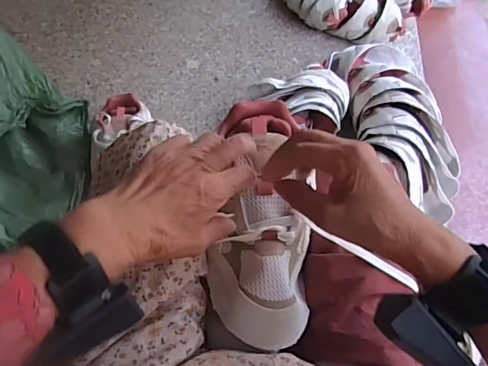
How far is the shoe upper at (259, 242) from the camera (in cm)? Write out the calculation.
Opposite edges: (258, 102), (253, 350)
Physical span ≈ 25.1 cm
Span in pixels = √((258 - 253)² + (350 - 102)²) = 248 px
Focal length ≈ 420 px
Distance = focal length × physical span / span in pixels = 420 × 25.1 / 248 = 42.5 cm
